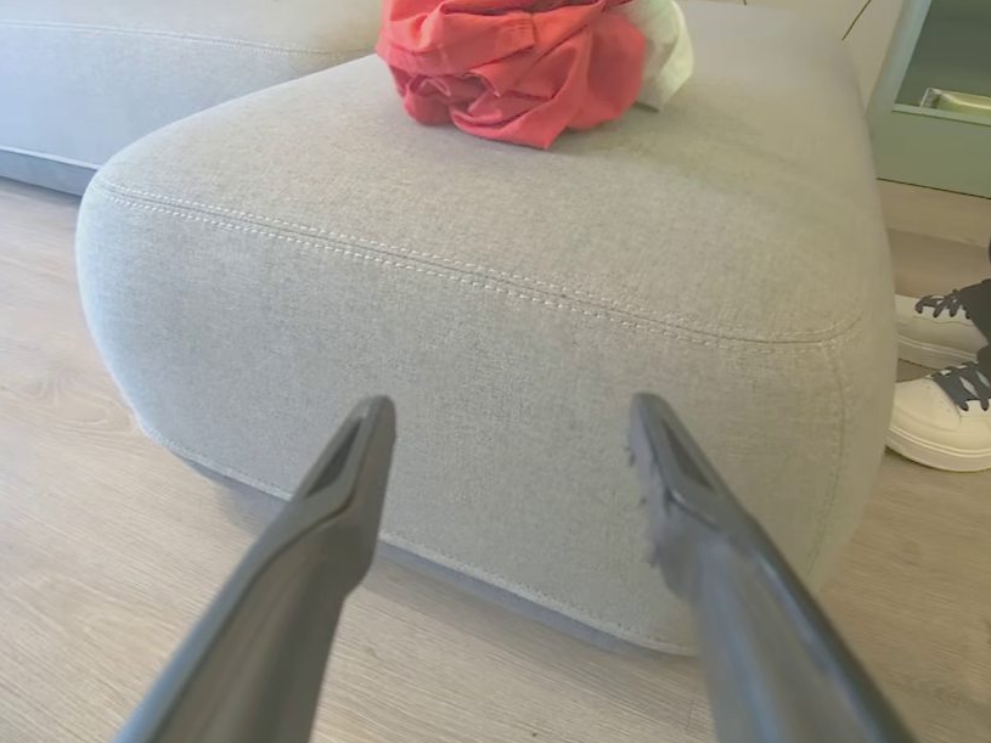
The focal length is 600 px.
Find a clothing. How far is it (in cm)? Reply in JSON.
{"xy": [513, 52], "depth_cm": 34.4}
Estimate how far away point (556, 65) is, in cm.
35.0
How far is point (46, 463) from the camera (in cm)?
62.5
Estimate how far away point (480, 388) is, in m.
0.320
